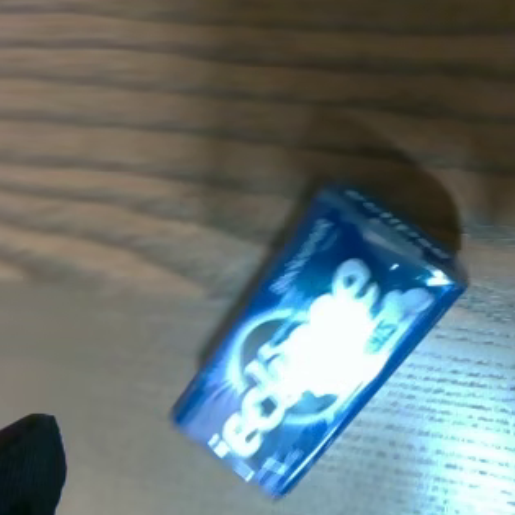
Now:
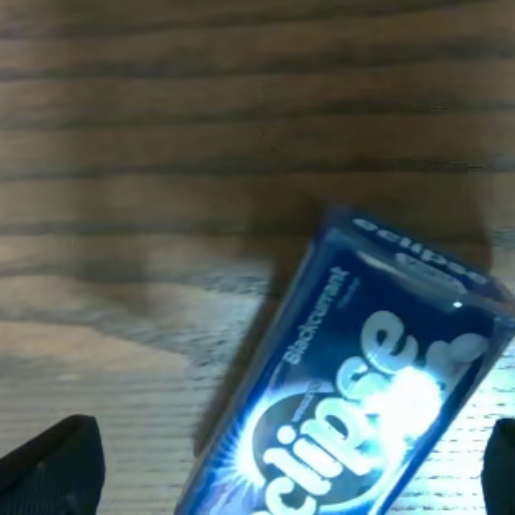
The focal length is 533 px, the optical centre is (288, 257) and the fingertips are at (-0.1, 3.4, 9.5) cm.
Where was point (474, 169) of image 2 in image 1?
[454, 167]
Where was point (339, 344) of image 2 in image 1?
[316, 282]
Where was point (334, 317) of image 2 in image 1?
[315, 259]
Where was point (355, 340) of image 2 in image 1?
[329, 281]
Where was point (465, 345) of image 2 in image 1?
[414, 297]
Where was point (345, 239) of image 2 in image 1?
[334, 201]
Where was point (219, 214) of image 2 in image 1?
[247, 177]
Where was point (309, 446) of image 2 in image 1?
[283, 364]
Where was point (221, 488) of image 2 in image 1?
[210, 389]
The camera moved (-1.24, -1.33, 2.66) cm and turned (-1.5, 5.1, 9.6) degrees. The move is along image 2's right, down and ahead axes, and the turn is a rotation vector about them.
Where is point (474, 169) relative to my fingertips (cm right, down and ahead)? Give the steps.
Same point in image 1: (454, 167)
Lens distortion: small
With the camera's turn undone = (454, 167) rotated by (1.5, -5.1, -9.6) degrees = (386, 133)
Shift in x = 386 - 474 = -88 px
Pixels from centre = 386 - 288 = 98 px
Depth = (focal length * move right - pixels from centre * move ahead) / shift = (533 * (-1.24) - 98 * 2.66) / (-88) = (-660.92 - 260.68) / (-88) = -921.6 / (-88) = 10.5 cm
Right of the camera = (x - centre x) * depth / focal length = (474 - 288) * 10.5 / 533 = 3.7 cm
Down from the camera = (y - centre y) * depth / focal length = (169 - 257) * 10.5 / 533 = -1.7 cm
From the fingertips = (right, down, depth) - fingertips = (3.7, -1.7, 10.5) - (-0.1, 3.4, 9.5) = (3.8, -5.1, 1.0) cm
Between the fingers? no
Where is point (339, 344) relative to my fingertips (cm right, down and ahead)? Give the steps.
Same point in image 1: (316, 282)
Lens distortion: small
With the camera's turn undone = (316, 282) rotated by (1.5, -5.1, -9.6) degrees = (271, 267)
Shift in y = 267 - 344 = -77 px
Pixels from centre = 267 - 257 = 10 px
Depth = (focal length * move down - pixels from centre * move ahead) / shift = (533 * (-1.33) - 10 * 2.66) / (-77) = (-708.89 - 26.6) / (-77) = -735.49 / (-77) = 9.6 cm
Right of the camera = (x - centre x) * depth / focal length = (339 - 288) * 9.6 / 533 = 0.9 cm
Down from the camera = (y - centre y) * depth / focal length = (344 - 257) * 9.6 / 533 = 1.6 cm
From the fingertips = (right, down, depth) - fingertips = (0.9, 1.6, 9.6) - (-0.1, 3.4, 9.5) = (1.0, -1.8, 0.1) cm
Between the fingers? maybe
